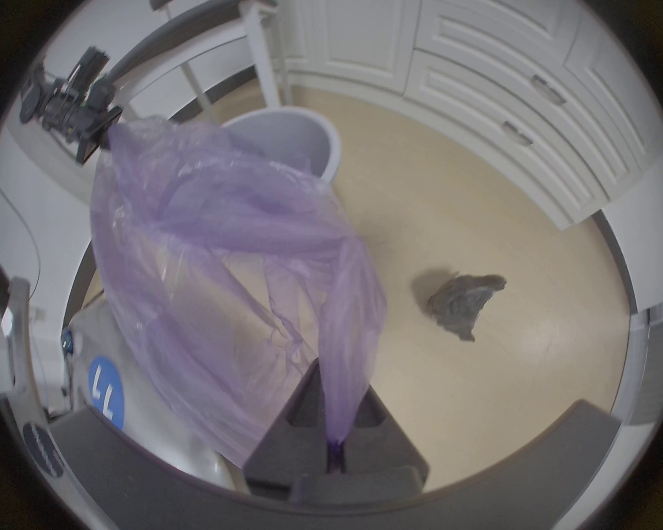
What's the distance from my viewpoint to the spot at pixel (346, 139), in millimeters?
Approx. 500 millimeters.
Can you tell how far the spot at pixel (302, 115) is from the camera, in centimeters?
Approx. 19.4 centimeters.
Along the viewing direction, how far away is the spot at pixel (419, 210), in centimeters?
Approx. 41.2 centimeters.
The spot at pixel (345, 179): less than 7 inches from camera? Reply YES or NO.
NO.
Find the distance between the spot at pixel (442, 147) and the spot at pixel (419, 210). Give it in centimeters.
Approx. 31.4 centimeters.
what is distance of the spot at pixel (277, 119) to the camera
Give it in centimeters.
Approx. 21.0 centimeters.
